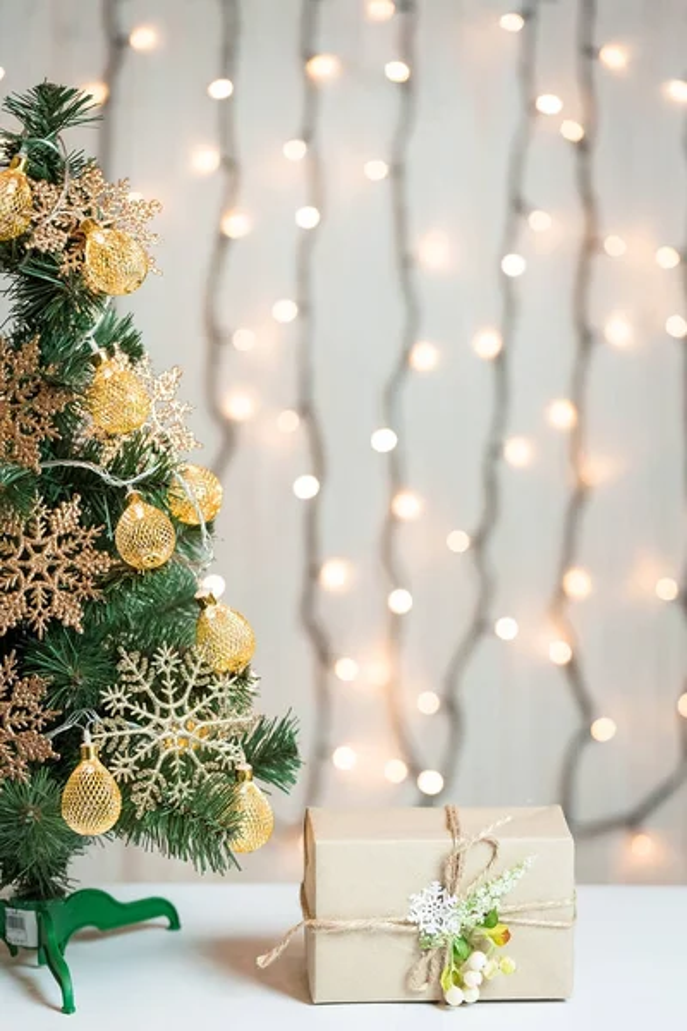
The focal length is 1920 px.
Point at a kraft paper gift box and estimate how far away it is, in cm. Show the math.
Pixel: (406, 868)
Edges: (306, 899), (571, 896)
Span in the image = sqrt((571 - 306)^2 + (899 - 896)^2) = 265 px
Real span: about 14.5 cm
Depth = focal length * real span / span in the image = 1920 * 14.5 / 265 = 105.1 cm
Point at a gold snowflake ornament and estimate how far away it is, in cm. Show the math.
Pixel: (170, 725)
Edges: (136, 811), (201, 652)
Span in the image = sqrt((201 - 136)^2 + (811 - 652)^2) = 172 px
Real span: about 9.6 cm
Depth = focal length * real span / span in the image = 1920 * 9.6 / 172 = 107.2 cm
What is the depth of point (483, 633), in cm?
129.2
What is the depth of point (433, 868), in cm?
104.8
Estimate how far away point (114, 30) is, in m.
1.29
